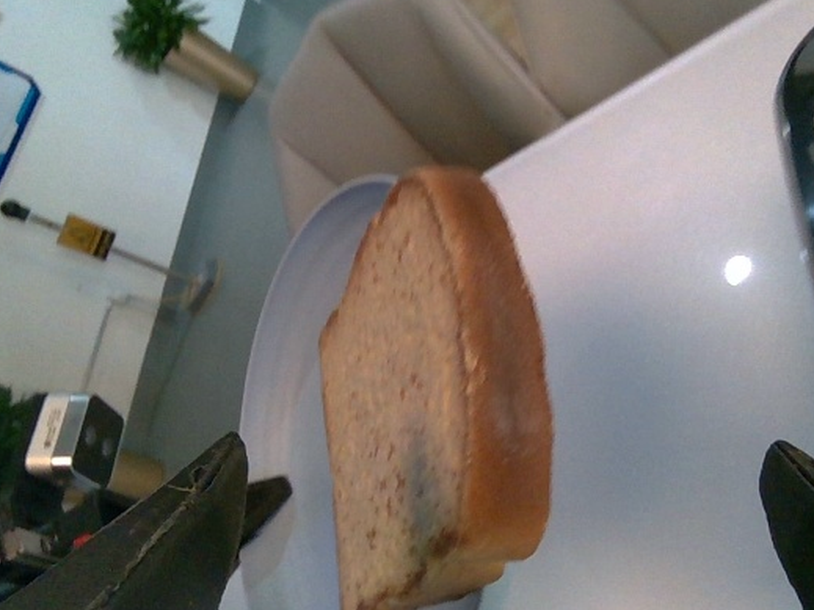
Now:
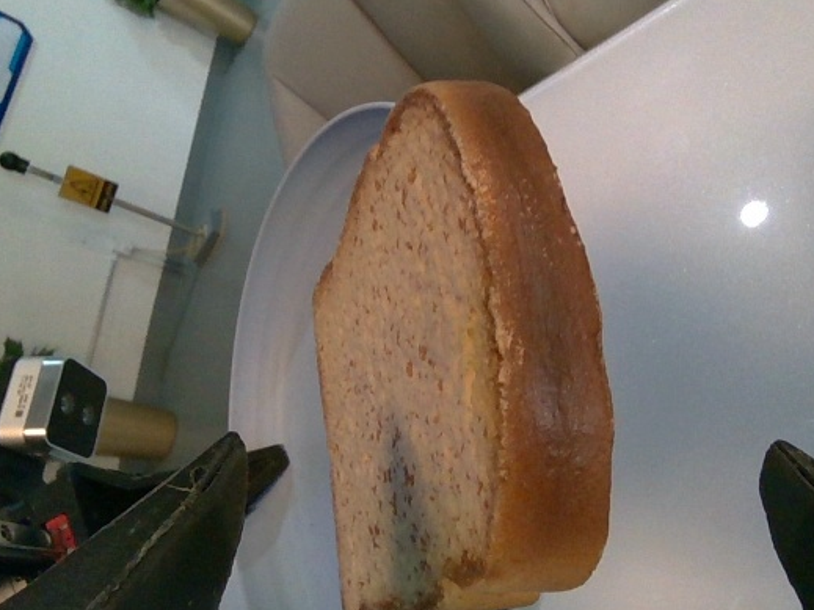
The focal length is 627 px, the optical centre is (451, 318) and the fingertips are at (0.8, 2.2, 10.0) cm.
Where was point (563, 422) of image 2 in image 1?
[515, 423]
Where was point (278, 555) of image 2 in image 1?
[281, 576]
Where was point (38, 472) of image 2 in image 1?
[58, 501]
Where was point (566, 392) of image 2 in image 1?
[517, 402]
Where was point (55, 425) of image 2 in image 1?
[80, 455]
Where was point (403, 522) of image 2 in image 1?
[396, 520]
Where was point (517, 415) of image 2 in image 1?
[480, 418]
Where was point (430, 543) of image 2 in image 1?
[417, 530]
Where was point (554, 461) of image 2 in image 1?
[508, 452]
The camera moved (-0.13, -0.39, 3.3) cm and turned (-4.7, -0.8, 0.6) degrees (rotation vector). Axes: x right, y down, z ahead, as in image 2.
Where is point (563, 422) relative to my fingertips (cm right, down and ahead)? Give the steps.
In image 1: (515, 423)
Lens distortion: small
Without the rotation = (515, 423) rotated by (4.7, 0.8, -0.6) degrees = (524, 370)
Disparity in y = 370 - 422 = -52 px
Pixels from centre = 370 - 318 = 52 px
Depth = (focal length × move down - pixels from centre × move ahead) / disparity = (627 × (-0.39) - 52 × 3.3) / (-52) = (-244.53 - 171.6) / (-52) = -416.13 / (-52) = 8.0 cm
Right of the camera = (x - centre x) × depth / focal length = (563 - 451) × 8.0 / 627 = 1.4 cm
Down from the camera = (y - centre y) × depth / focal length = (422 - 318) × 8.0 / 627 = 1.3 cm
From the fingertips = (right, down, depth) - fingertips = (1.4, 1.3, 8.0) - (0.8, 2.2, 10.0) = (0.6, -0.9, -2.0) cm
Would closing now pinch that exact spot? no
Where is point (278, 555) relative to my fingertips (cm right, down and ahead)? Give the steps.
In image 1: (281, 576)
Lens distortion: small
Without the rotation = (281, 576) rotated by (4.7, 0.8, -0.6) degrees = (298, 519)
Disparity in y = 519 - 555 = -36 px
Pixels from centre = 519 - 318 = 201 px
Depth = (focal length × move down - pixels from centre × move ahead) / disparity = (627 × (-0.39) - 201 × 3.3) / (-36) = (-244.53 - 663.3) / (-36) = -907.83 / (-36) = 25.2 cm
Right of the camera = (x - centre x) × depth / focal length = (278 - 451) × 25.2 / 627 = -7.0 cm
Down from the camera = (y - centre y) × depth / focal length = (555 - 318) × 25.2 / 627 = 9.5 cm
From the fingertips = (right, down, depth) - fingertips = (-7.0, 9.5, 25.2) - (0.8, 2.2, 10.0) = (-7.8, 7.3, 15.2) cm
Would closing now pinch that exact spot? no
